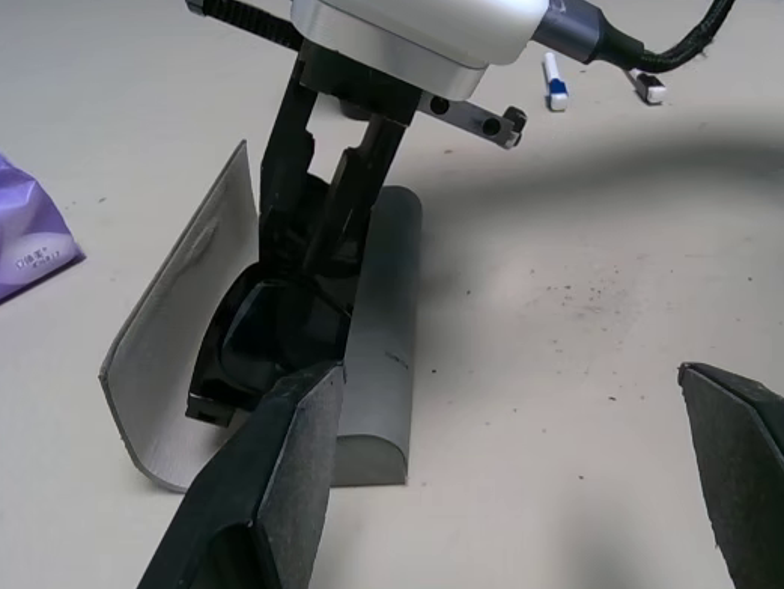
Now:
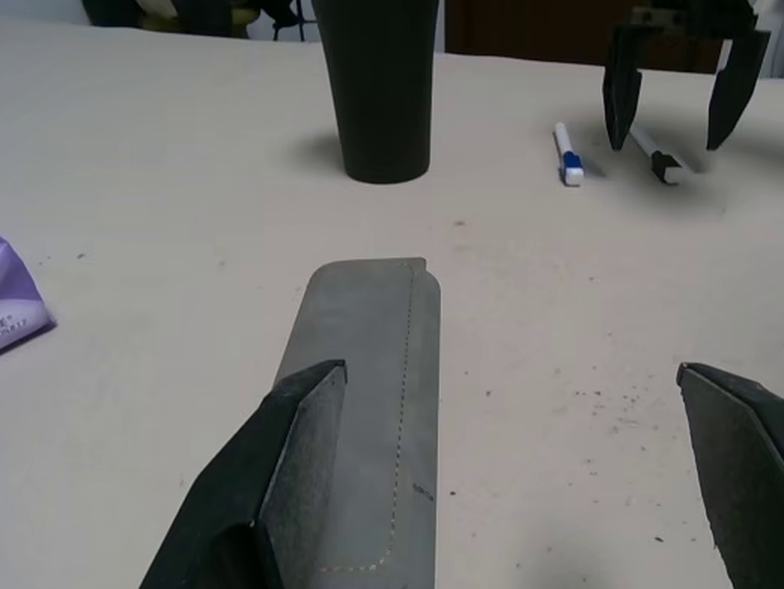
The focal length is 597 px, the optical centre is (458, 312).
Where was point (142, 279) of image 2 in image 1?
[157, 216]
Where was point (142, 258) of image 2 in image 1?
[156, 198]
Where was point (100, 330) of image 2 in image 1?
[123, 260]
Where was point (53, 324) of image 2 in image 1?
[82, 256]
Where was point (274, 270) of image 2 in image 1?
hidden
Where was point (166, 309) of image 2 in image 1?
hidden
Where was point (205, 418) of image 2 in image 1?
hidden
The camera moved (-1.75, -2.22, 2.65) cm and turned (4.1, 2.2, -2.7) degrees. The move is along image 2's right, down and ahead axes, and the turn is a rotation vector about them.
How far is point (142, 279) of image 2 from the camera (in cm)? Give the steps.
Match in image 1: (157, 216)
Lens distortion: small
Corrected for the turn = (157, 216) rotated by (-4.1, -2.2, 2.7) degrees = (135, 243)
Shift in y = 243 - 279 = -36 px
Pixels from centre = 243 - 312 = -69 px
Depth = (focal length * move down - pixels from centre * move ahead) / shift = (597 * (-2.22) - (-69) * 2.65) / (-36) = (-1325.34 - (-182.85)) / (-36) = -1142.49 / (-36) = 31.7 cm
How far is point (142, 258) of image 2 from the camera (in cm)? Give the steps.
Match in image 1: (156, 198)
Lens distortion: small
Corrected for the turn = (156, 198) rotated by (-4.1, -2.2, 2.7) degrees = (135, 225)
Shift in y = 225 - 258 = -33 px
Pixels from centre = 225 - 312 = -87 px
Depth = (focal length * move down - pixels from centre * move ahead) / shift = (597 * (-2.22) - (-87) * 2.65) / (-33) = (-1325.34 - (-230.55)) / (-33) = -1094.79 / (-33) = 33.2 cm
